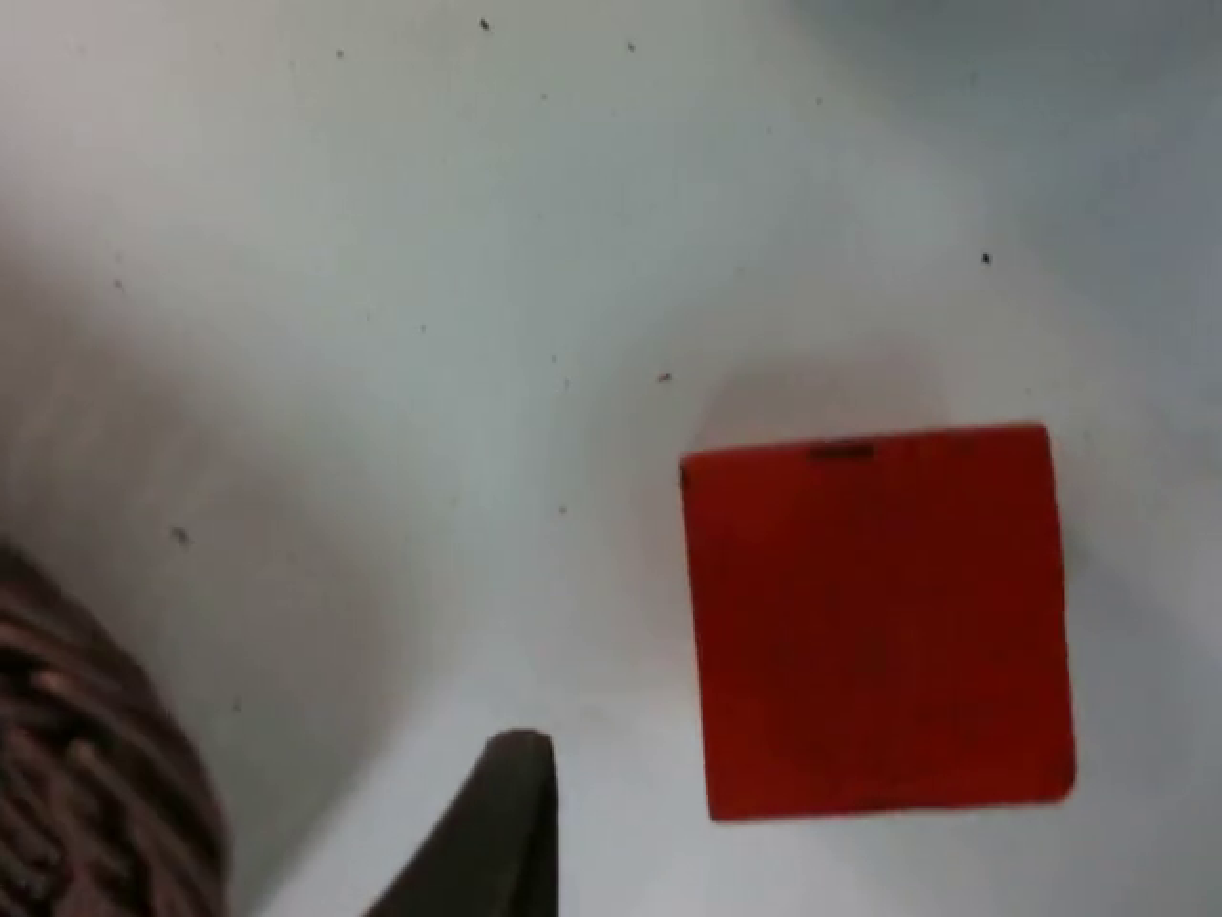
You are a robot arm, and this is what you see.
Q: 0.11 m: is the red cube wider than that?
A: no
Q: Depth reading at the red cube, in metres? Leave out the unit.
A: 0.158
